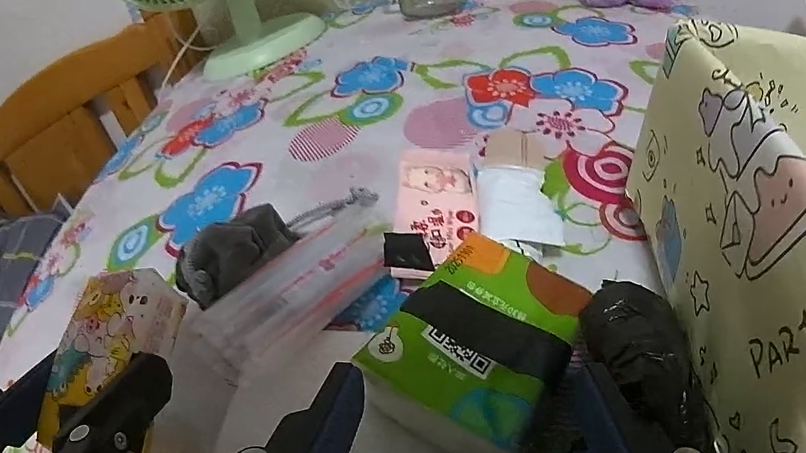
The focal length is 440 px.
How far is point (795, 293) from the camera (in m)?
0.07
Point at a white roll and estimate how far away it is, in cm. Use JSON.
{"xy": [515, 194], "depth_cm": 20.4}
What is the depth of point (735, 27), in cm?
12.4
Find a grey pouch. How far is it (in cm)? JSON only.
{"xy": [238, 244], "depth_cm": 16.1}
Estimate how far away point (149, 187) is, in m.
0.29
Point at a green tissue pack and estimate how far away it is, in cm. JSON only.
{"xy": [472, 336], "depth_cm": 13.1}
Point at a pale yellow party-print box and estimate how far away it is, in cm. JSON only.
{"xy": [792, 237], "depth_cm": 7.3}
